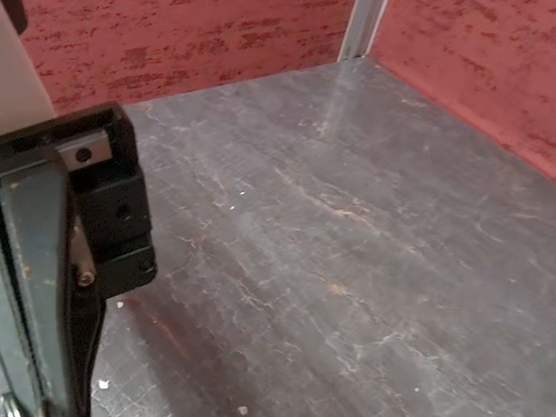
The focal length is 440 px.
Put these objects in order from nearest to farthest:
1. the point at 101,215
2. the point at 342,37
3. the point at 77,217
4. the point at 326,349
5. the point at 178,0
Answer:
1. the point at 77,217
2. the point at 101,215
3. the point at 326,349
4. the point at 178,0
5. the point at 342,37

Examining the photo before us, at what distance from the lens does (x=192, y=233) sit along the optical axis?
1.562 ft

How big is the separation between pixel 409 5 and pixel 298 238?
493 millimetres

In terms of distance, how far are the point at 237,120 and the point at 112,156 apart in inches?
20.26

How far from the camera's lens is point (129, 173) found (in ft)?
0.52

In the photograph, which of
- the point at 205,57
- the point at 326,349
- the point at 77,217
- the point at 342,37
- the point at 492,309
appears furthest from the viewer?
the point at 342,37

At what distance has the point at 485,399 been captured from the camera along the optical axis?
1.342ft

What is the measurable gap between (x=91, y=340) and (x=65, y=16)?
584mm

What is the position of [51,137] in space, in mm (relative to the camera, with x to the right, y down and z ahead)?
(-79, -25, 143)

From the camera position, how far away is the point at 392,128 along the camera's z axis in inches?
27.88

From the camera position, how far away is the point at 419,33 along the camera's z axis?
0.83 m

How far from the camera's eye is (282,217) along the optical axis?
52.4cm

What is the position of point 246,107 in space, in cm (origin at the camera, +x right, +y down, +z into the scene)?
(-5.4, -13.9, 69.2)

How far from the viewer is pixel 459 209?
0.59 m

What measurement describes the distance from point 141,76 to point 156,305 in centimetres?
43.4

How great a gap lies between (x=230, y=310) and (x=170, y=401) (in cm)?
10.6

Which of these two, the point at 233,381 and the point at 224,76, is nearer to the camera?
the point at 233,381

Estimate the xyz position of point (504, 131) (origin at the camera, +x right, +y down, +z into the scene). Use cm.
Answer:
(29.2, -9.2, 74.4)

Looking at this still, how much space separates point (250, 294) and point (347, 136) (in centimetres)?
31.5

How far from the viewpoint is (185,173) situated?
1.801 ft

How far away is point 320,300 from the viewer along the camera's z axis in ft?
1.47

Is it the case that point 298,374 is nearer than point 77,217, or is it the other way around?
point 77,217
